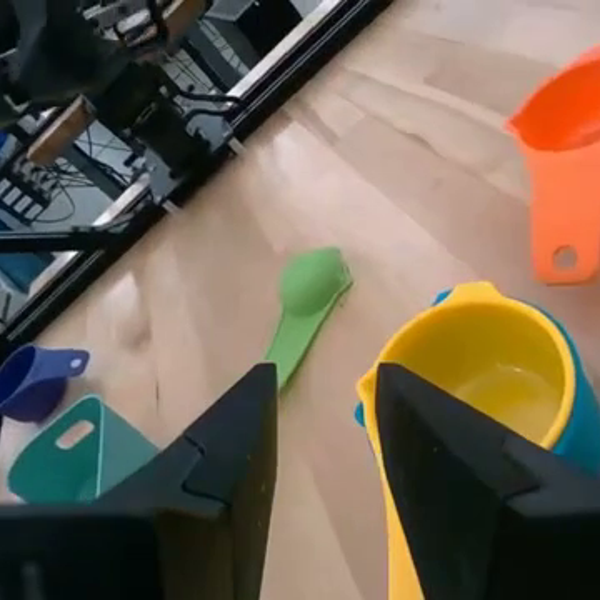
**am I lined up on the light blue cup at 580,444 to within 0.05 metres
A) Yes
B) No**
B

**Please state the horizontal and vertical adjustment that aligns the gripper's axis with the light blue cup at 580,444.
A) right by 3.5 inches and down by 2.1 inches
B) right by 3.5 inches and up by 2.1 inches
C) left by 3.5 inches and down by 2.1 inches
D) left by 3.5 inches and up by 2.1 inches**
A

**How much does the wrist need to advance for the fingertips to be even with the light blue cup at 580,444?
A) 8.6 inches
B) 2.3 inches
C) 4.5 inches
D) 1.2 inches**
B

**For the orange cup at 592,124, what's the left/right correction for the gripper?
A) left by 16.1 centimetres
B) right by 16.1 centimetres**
B

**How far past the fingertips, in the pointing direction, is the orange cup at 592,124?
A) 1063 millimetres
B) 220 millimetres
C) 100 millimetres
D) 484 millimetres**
B

